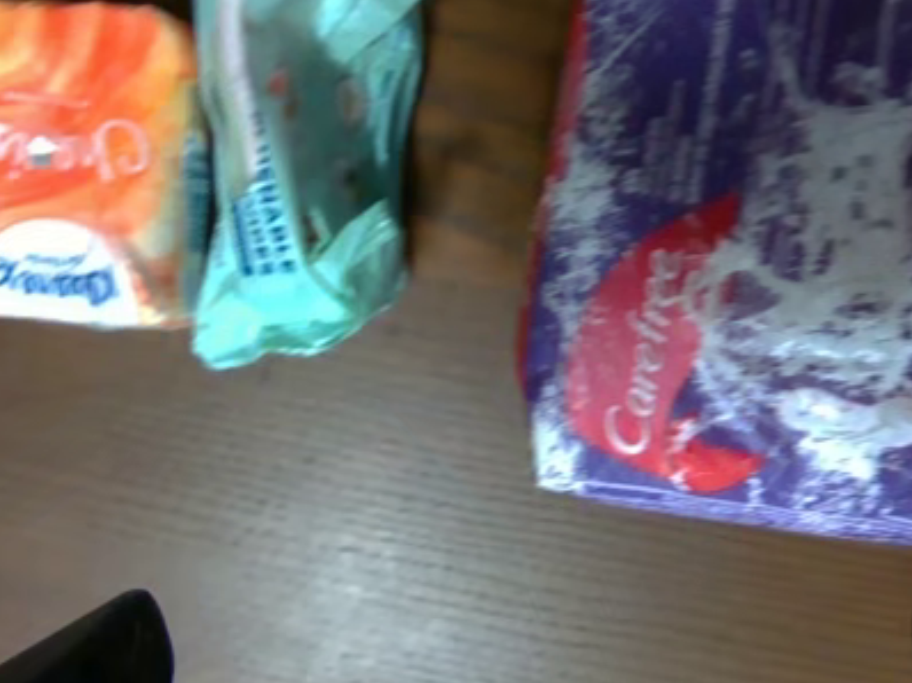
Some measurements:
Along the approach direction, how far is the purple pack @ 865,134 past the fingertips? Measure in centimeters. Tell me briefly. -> About 6.9 cm, forward only.
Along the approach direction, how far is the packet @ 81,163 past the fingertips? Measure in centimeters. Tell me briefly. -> About 9.7 cm, forward only.
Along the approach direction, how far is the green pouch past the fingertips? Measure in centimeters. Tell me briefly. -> About 10.2 cm, forward only.
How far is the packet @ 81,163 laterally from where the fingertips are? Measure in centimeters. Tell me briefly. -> About 9.9 cm left, I think.
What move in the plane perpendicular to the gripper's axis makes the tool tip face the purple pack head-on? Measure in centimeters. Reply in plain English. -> 6.3 cm right and 5.4 cm up in the gripper's own frame.
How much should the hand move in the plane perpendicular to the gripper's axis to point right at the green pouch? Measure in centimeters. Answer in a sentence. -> Adjust 4.6 cm left and 6.7 cm up.
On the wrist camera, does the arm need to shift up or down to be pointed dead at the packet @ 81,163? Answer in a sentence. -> Head up to aim at the packet @ 81,163.
